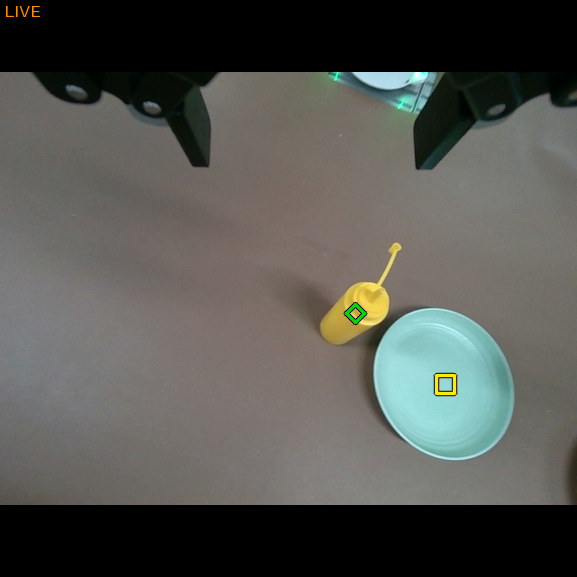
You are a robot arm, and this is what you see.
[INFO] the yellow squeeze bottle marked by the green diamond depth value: 0.36m
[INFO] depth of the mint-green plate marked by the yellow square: 0.48m
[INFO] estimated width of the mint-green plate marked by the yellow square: 0.20m
